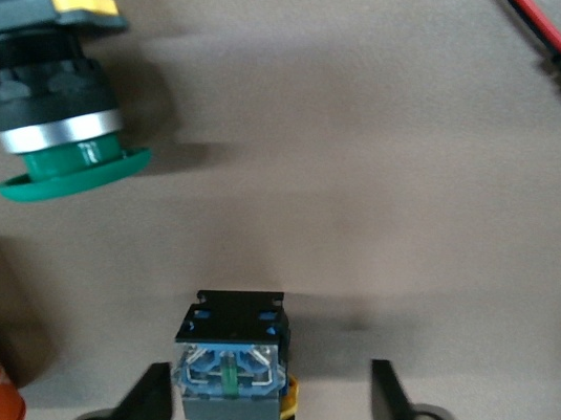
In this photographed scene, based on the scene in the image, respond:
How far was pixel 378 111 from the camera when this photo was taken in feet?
0.395

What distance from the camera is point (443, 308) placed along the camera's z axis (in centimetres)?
14.7

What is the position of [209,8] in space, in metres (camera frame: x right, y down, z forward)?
(-0.019, -0.055, 0.113)

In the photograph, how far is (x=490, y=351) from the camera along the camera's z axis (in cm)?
15.4

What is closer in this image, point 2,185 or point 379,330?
point 2,185

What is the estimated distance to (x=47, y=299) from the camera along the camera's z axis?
0.158 meters

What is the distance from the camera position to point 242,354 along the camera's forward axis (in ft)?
0.420

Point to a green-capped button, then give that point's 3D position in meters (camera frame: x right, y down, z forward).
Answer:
(59, 124), at (-0.053, -0.021, 0.100)

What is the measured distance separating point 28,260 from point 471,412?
18.8 centimetres

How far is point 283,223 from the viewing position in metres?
0.138

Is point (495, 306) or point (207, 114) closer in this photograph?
point (207, 114)

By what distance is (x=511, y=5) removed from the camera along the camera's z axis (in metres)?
0.107

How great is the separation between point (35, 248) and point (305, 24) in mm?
121

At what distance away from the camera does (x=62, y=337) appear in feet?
0.544

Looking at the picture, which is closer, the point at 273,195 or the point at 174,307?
the point at 273,195

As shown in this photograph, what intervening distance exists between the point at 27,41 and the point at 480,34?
11.4 cm

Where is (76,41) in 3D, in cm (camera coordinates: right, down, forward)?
(-5.1, -4.2, 10.5)

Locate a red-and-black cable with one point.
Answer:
(557,40)

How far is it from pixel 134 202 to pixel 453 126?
4.14 inches
